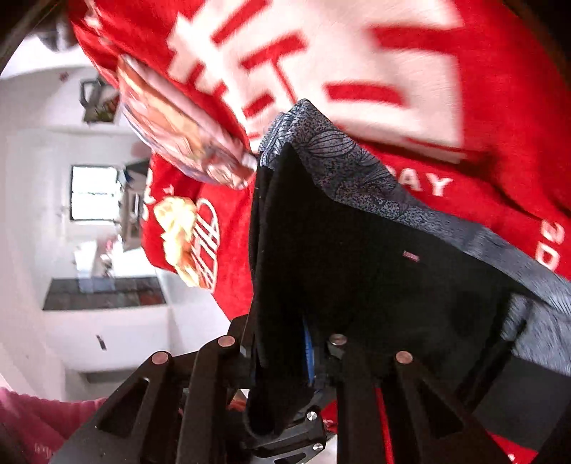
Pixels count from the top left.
Is the spot at (x=424, y=135) nearer to the point the photo was taken from than the spot at (x=222, y=201)? Answer yes or no. Yes
Compare the depth of the spot at (x=109, y=185) and the spot at (x=374, y=75); which is closer to the camera? The spot at (x=374, y=75)
What's the z-distance of the spot at (x=188, y=85) from the camera? 26.9 centimeters
does the spot at (x=364, y=388) sit further than 3 centimeters away from the lens
Answer yes or no. Yes
What's the z-distance of the spot at (x=385, y=94) from the camera? 14.4 centimeters
How far is the spot at (x=188, y=85) away from the spot at (x=222, y=201)? 31.5 centimeters
If you measured straight from the spot at (x=424, y=135) to the spot at (x=109, y=185) with a ruler, what would you get? 471.1 centimeters
